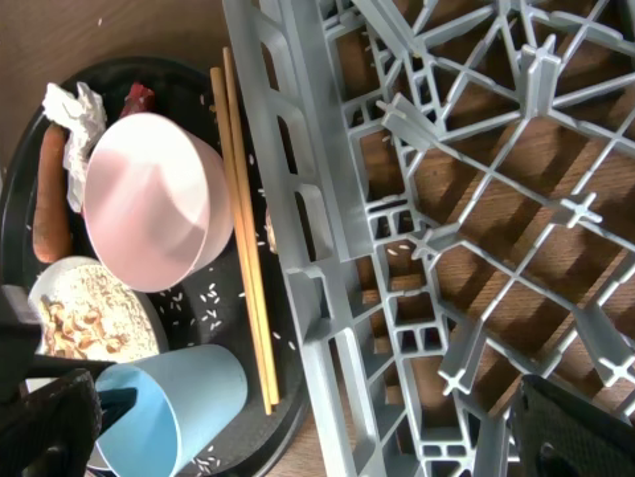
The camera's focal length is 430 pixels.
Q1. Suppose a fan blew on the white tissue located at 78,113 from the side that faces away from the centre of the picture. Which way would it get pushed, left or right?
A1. Right.

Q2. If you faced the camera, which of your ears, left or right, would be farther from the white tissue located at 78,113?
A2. Left.

